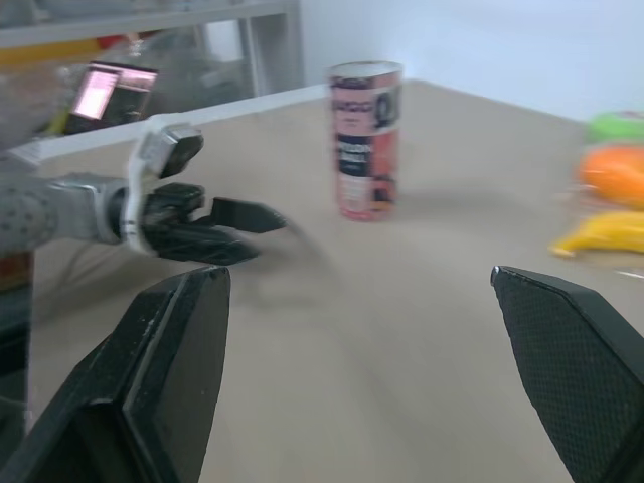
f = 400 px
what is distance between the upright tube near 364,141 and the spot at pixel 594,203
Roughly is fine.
10 inches
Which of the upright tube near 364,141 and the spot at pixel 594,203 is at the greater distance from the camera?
The spot at pixel 594,203
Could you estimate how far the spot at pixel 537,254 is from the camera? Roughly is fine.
13 inches
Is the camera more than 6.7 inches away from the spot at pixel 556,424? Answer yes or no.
No
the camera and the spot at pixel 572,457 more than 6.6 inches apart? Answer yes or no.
No
